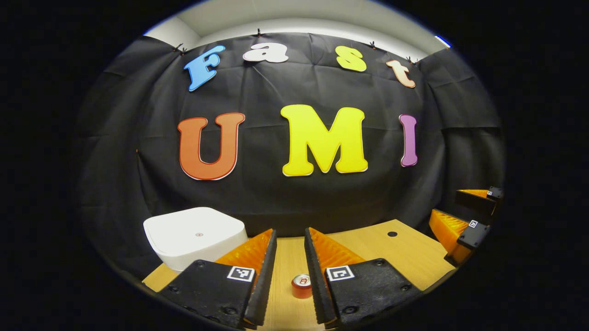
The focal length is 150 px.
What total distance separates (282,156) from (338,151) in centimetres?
18.4

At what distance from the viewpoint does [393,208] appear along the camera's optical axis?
1.720ft

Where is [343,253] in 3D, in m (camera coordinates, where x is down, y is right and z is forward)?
(0.075, 0.039, 0.092)

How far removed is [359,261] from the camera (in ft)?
0.258

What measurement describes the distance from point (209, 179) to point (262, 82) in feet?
1.496

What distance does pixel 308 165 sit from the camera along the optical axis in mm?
465

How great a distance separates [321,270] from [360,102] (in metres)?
0.591

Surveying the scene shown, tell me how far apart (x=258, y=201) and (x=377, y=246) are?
47.4 cm

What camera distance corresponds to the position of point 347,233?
1.731 feet

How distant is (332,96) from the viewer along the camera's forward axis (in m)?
0.463

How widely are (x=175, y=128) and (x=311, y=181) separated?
0.606 m

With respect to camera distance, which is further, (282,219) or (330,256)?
(282,219)

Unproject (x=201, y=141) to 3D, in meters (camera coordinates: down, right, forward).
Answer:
(-0.114, -0.339, 0.454)

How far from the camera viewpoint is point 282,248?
0.483 m

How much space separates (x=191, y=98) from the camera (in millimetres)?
450

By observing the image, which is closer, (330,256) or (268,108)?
(330,256)

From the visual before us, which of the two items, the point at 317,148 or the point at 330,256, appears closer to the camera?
the point at 330,256

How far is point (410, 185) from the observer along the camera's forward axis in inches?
19.64

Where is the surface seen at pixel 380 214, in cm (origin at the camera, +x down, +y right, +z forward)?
(22.0, 37.1, 52.4)

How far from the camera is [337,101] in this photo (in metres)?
0.464

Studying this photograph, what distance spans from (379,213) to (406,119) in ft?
1.607
